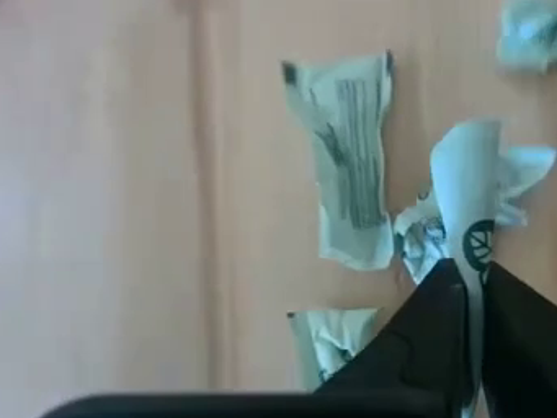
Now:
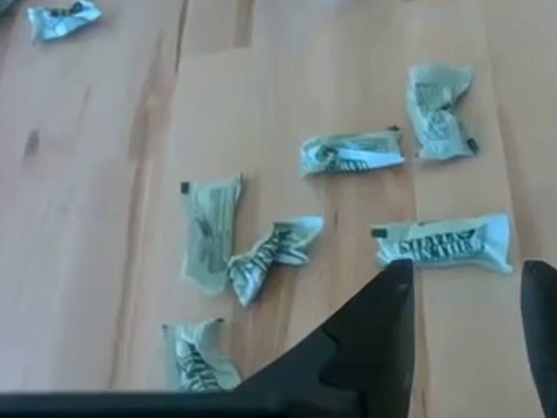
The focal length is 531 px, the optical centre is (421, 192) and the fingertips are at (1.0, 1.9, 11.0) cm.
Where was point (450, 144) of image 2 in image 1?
out of view
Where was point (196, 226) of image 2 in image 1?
[320, 144]
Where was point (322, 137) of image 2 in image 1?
out of view
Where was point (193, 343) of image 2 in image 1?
[346, 349]
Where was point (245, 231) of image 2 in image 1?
[402, 155]
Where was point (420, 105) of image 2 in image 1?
out of view
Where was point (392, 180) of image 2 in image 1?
out of view
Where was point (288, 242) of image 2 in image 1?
[494, 190]
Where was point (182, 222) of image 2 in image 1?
[294, 135]
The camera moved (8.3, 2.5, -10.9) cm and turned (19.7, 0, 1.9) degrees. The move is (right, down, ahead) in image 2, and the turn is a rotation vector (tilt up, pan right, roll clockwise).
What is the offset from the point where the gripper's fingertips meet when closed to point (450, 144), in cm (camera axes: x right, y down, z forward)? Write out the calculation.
Match in image 1: out of view, so can't triangulate
Depth by eye ≈ 25.6 cm
Right of the camera = (x − centre x) × depth ÷ focal length = (450 − 421) × 25.6 ÷ 531 = 1.4 cm
Down from the camera = (y − centre y) × depth ÷ focal length = (144 − 192) × 25.6 ÷ 531 = -2.3 cm
Offset = (right, down, depth) − fingertips = (1.4, -2.3, 25.6) − (1.0, 1.9, 11.0) = (0.4, -4.2, 14.6) cm
If I closed now, would that point be between the fingertips? no
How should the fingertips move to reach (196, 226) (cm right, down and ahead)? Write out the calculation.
Match in image 1: (320, 144)
Lens distortion: small
With the camera's turn undone = (320, 144) rotated by (-19.7, 0, -1.9) degrees = (319, 333)
Shift in x = 319 − 196 = 123 px
Pixels from centre = 319 − 421 = -102 px
Depth = (focal length × move right − pixels from centre × move ahead) ÷ shift = (531 × 8.3 − (-102) × (-10.9)) ÷ 123 = (4407.3 − 1111.8) ÷ 123 = 3295.5 ÷ 123 = 26.8 cm
Right of the camera = (x − centre x) × depth ÷ focal length = (196 − 421) × 26.8 ÷ 531 = -11.4 cm
Down from the camera = (y − centre y) × depth ÷ focal length = (226 − 192) × 26.8 ÷ 531 = 1.7 cm
Offset = (right, down, depth) − fingertips = (-11.4, 1.7, 26.8) − (1.0, 1.9, 11.0) = (-12.4, -0.2, 15.8) cm
If I closed now, would that point be between the fingertips? no
